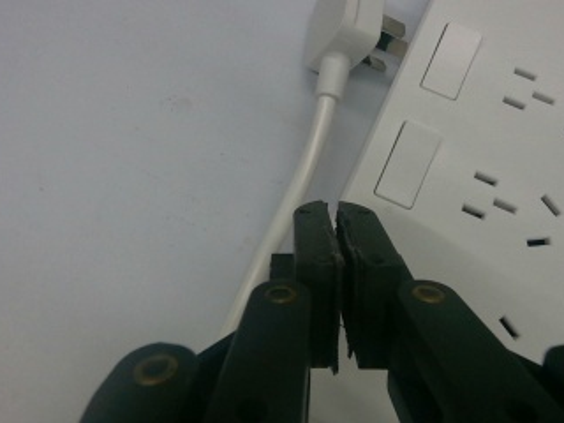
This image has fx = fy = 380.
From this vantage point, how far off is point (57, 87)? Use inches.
6.7 in from the camera.

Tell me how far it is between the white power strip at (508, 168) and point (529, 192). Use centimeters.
Roughly 1.1 cm in a straight line.

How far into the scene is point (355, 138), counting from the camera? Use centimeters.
Looks like 15.8 cm.

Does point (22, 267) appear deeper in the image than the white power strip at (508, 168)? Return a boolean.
true

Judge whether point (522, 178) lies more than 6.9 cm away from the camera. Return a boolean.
true

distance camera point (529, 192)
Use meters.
Approximately 0.126 m.

